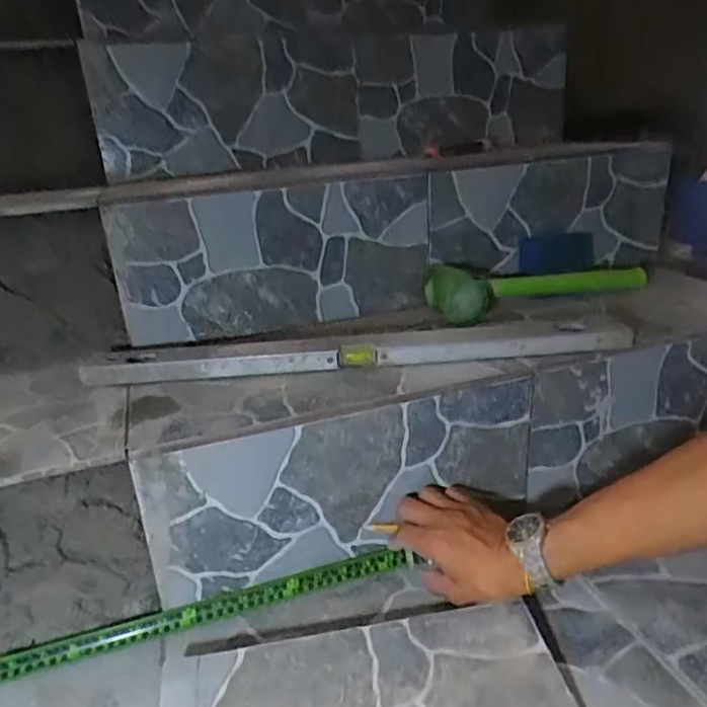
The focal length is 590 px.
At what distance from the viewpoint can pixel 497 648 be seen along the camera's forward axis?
499 mm

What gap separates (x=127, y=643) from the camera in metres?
0.548

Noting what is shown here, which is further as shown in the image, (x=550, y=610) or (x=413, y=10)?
(x=413, y=10)

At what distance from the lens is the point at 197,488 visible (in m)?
0.535

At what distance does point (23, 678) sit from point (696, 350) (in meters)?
0.754

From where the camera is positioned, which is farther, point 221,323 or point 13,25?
point 13,25

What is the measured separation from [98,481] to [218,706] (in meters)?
0.212

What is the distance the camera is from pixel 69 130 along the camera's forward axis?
32.80 inches

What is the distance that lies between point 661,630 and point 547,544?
14.3 centimetres

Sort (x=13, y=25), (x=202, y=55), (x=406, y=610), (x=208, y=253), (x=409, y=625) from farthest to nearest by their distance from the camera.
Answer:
(x=13, y=25)
(x=202, y=55)
(x=208, y=253)
(x=406, y=610)
(x=409, y=625)

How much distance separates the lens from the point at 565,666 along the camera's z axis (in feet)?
1.642

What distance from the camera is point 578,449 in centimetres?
66.8

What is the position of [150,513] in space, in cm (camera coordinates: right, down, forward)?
(-18.0, 14.2, 52.8)

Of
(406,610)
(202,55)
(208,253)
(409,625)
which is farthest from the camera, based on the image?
(202,55)

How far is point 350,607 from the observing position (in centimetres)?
58.4

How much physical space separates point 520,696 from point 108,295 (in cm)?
59.2

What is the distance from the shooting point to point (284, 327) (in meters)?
0.758

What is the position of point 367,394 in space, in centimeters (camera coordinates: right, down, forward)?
(1.3, 4.0, 57.4)

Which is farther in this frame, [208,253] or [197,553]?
[208,253]

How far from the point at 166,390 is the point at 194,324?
14.2 cm

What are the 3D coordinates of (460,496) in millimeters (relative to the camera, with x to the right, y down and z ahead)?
(108, 145, 600)

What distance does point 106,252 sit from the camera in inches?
26.87

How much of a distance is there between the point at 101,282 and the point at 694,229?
0.991 meters
